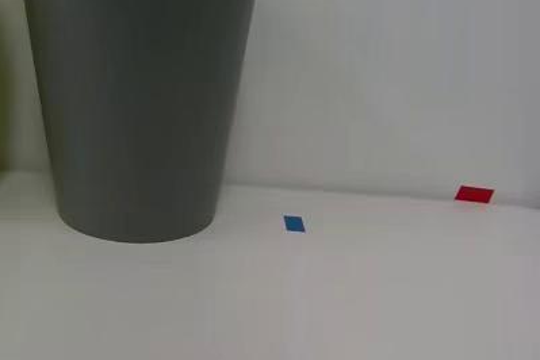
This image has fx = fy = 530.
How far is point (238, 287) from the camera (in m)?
0.42
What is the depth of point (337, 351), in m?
0.36
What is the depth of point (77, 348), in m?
0.34
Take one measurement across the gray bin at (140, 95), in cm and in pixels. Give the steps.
Actual size: about 16.7 cm
Edges: (38, 88), (234, 108)
Size in pixels = sqrt((234 - 38)^2 + (108 - 88)^2) = 197 px
